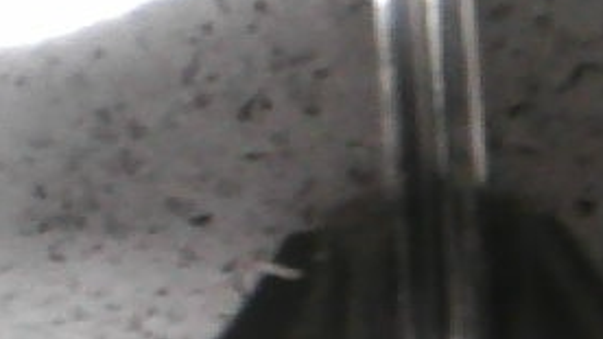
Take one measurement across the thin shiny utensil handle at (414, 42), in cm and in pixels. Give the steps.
Actual size ≈ 1.0 cm
Edge pixels: (380, 44), (474, 39)
Size in the image = √((474 − 380)² + (44 − 39)²) = 94 px
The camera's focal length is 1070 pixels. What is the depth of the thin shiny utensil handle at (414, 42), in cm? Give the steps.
Depth = focal length × actual size ÷ size in the image = 1070 × 1.0 ÷ 94 = 11.4 cm
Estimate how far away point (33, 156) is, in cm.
11.9
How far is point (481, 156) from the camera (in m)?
0.121
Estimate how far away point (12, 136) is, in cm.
11.9
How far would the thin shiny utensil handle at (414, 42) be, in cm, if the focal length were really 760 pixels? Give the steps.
Depth = focal length × actual size ÷ size in the image = 760 × 1.0 ÷ 94 = 8.1 cm
